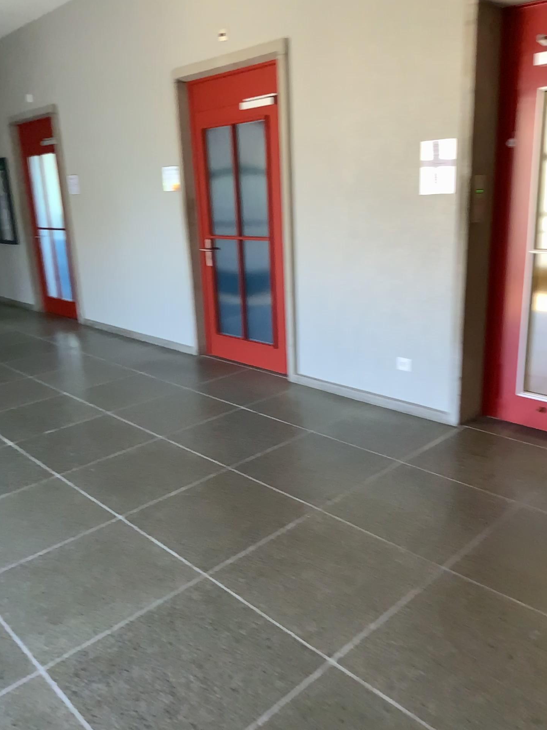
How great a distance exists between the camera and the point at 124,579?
2.47 meters

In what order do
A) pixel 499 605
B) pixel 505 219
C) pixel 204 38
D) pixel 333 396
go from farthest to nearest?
pixel 204 38
pixel 333 396
pixel 505 219
pixel 499 605

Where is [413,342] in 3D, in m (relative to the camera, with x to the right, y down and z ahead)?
(0.91, -0.15, 3.97)

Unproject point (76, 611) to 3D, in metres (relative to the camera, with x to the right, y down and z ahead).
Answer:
(-0.74, 0.92, 2.29)

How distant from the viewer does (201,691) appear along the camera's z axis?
1.90 m

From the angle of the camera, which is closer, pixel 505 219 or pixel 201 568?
pixel 201 568

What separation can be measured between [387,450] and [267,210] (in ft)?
7.26

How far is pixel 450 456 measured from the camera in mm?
3437

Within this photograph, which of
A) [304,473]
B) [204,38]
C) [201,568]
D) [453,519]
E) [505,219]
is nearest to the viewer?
[201,568]

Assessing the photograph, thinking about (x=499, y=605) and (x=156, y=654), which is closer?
(x=156, y=654)

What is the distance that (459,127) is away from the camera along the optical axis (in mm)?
3393

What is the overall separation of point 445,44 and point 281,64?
1295 millimetres

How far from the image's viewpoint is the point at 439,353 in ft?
12.6

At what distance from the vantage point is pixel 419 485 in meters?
3.12

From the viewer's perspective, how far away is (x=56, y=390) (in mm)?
4844

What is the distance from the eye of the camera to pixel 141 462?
3.53 metres

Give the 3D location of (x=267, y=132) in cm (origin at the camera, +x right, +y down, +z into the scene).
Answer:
(-4, -175, 457)

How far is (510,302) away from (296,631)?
7.91ft

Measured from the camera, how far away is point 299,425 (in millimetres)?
3981

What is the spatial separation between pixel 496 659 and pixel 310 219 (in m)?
3.16

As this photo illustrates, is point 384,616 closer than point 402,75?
Yes

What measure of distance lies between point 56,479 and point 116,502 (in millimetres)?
486

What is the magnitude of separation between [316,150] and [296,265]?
83 cm
